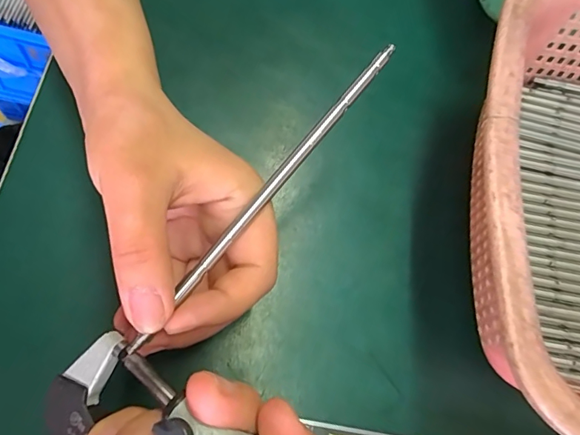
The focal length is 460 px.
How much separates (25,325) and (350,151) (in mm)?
196

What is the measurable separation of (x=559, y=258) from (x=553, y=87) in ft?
0.342

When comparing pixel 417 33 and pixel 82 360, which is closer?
pixel 82 360

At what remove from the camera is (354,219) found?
259 mm

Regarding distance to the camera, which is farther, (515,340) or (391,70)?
(391,70)

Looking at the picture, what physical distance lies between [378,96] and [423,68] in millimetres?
37

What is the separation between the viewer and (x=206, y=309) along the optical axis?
168 millimetres

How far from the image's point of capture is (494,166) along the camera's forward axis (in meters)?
0.189

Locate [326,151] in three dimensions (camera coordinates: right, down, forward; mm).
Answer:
(22, -40, 276)

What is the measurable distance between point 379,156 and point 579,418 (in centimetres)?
15.8

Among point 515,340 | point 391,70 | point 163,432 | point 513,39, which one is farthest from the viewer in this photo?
point 391,70

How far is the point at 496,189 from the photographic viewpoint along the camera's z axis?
7.31 inches

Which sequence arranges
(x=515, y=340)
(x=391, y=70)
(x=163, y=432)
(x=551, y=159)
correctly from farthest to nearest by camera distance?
1. (x=391, y=70)
2. (x=551, y=159)
3. (x=515, y=340)
4. (x=163, y=432)

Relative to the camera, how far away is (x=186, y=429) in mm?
138

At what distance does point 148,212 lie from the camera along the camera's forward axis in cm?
15.8

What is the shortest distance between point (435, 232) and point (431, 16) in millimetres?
154

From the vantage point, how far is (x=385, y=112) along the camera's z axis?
285 mm

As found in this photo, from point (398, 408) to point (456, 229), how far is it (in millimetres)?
99

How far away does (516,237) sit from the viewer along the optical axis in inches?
7.09

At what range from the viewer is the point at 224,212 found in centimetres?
18.4

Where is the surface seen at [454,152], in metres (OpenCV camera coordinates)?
(0.098, -0.039, 0.281)

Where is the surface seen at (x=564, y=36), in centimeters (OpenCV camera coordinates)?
(14.8, -9.8, 25.7)

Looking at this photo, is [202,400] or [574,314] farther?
[574,314]
